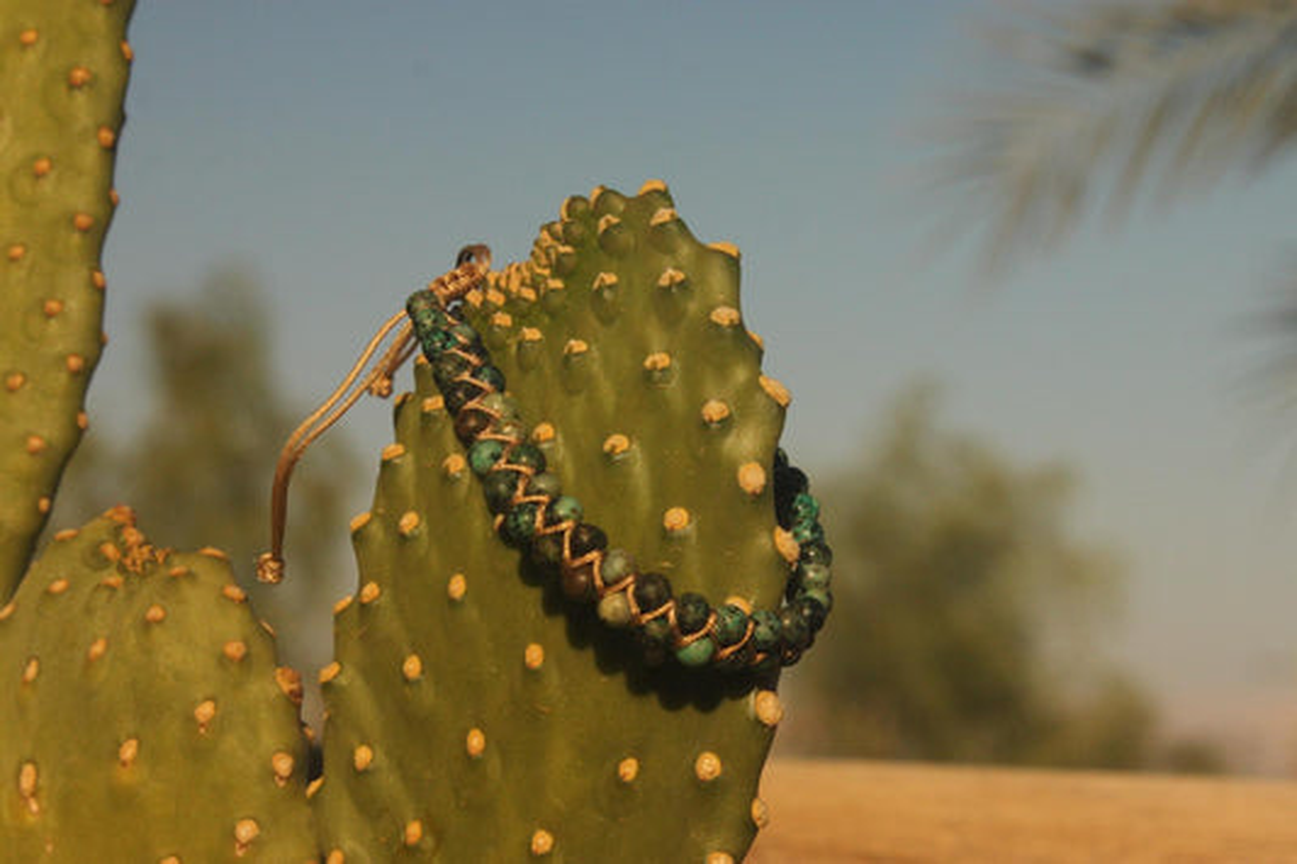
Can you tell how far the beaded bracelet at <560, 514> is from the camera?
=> 27.9 centimetres
